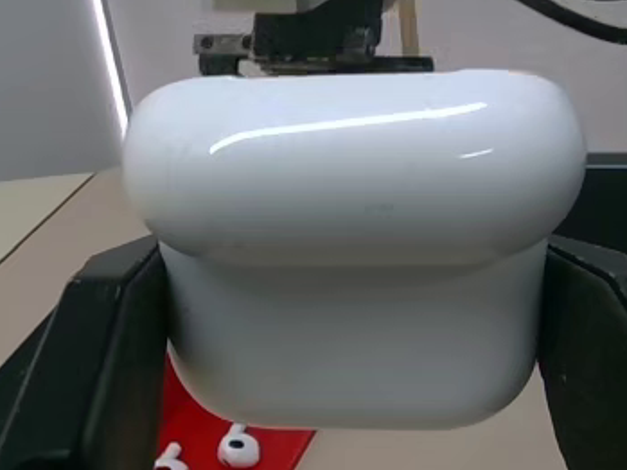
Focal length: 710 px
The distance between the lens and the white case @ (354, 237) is 8 centimeters.
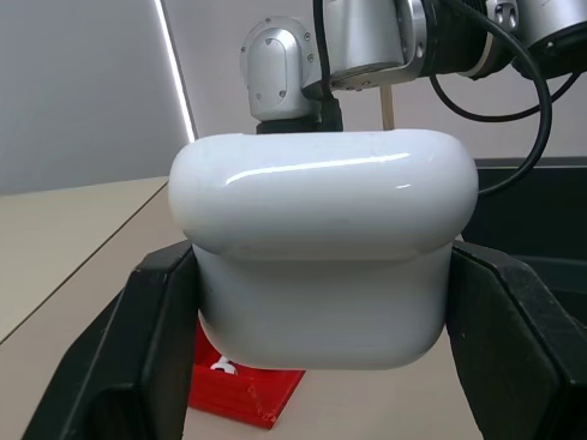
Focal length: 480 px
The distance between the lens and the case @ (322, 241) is 8 centimeters.
